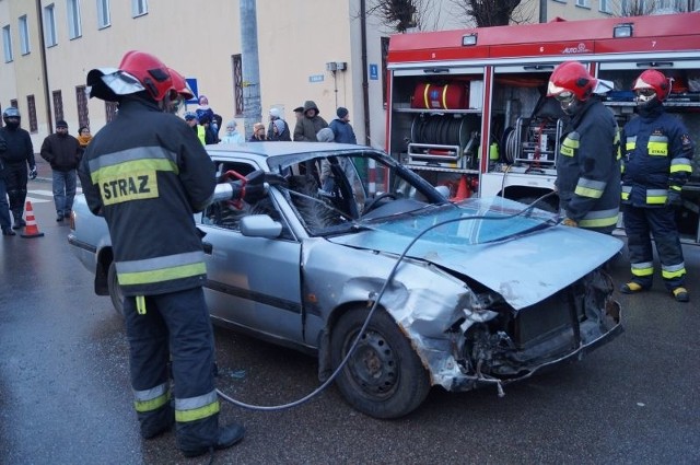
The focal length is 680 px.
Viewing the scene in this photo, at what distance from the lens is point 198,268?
339cm

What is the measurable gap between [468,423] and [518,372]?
16.3 inches

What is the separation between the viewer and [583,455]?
333cm

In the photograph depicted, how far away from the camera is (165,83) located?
3.47 m

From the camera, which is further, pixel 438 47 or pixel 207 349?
pixel 438 47

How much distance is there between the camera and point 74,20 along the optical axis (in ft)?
85.3

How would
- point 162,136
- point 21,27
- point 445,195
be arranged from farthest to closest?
point 21,27 → point 445,195 → point 162,136

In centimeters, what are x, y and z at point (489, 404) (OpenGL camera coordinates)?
(80, -99, -393)

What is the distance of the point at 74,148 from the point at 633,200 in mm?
9295

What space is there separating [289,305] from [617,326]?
6.46 ft

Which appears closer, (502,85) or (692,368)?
(692,368)

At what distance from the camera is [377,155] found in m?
5.21

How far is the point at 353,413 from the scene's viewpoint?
12.6 feet

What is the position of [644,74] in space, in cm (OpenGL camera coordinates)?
(252, 135, -586)

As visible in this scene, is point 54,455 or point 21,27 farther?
point 21,27

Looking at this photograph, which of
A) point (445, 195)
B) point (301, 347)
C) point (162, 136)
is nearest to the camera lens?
point (162, 136)

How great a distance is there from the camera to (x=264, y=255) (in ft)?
13.8

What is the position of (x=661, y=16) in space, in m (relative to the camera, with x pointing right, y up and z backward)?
(2.90, 2.01, -6.39)

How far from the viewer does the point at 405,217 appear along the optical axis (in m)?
4.68

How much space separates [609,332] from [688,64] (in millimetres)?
3447

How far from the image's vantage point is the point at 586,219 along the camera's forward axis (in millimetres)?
5492

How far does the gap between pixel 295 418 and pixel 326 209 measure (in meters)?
1.35

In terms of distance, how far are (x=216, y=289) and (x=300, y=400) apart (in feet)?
3.94
